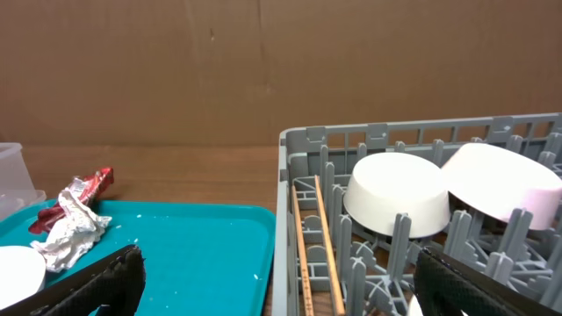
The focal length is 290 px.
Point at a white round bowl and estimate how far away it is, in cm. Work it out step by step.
Location: (397, 183)
Endpoints: (347, 190), (447, 198)
Span in the image = sqrt((447 - 347)^2 + (198 - 190)^2) = 100 px
Physical span ≈ 10.1 cm
Depth = focal length * physical span / span in the image = 290 * 10.1 / 100 = 29.3 cm
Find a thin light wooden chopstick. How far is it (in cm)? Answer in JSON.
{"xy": [335, 281], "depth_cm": 26.0}
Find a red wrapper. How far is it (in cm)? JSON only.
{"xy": [89, 187], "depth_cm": 43.9}
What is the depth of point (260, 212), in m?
0.397
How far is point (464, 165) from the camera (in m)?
0.312
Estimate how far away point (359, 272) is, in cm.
20.6
